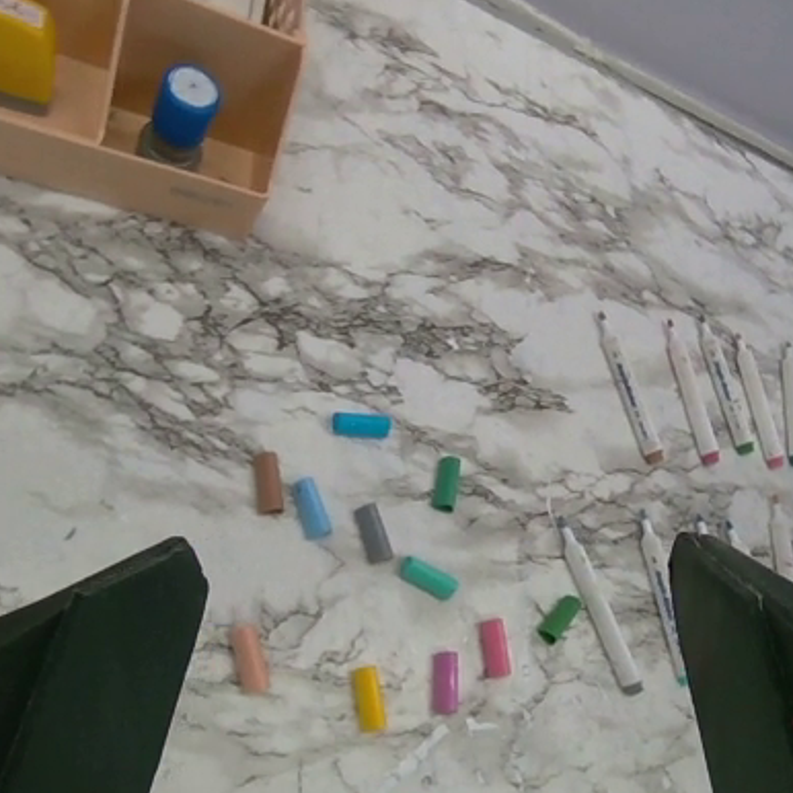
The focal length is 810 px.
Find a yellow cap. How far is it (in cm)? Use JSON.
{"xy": [368, 693], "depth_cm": 39.2}
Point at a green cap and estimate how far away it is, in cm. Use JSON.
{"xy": [563, 611], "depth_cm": 46.4}
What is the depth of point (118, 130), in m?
0.425
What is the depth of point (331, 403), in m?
0.441
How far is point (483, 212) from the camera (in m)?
0.548
